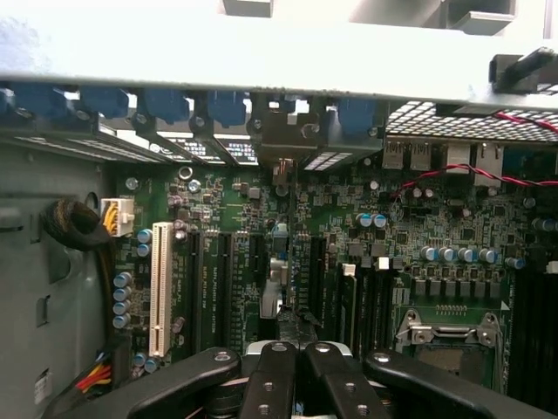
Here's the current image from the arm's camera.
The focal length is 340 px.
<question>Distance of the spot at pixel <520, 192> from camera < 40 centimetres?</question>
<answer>yes</answer>
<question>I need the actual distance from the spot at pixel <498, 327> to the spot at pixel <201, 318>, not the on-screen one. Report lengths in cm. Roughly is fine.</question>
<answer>approx. 21 centimetres</answer>
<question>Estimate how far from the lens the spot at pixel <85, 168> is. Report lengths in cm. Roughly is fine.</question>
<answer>approx. 20 centimetres</answer>
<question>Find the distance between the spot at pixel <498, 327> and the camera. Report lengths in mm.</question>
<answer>approx. 236 millimetres</answer>
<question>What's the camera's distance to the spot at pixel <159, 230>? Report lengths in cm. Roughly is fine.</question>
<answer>approx. 22 centimetres</answer>
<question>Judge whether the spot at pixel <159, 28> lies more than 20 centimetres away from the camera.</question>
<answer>no</answer>
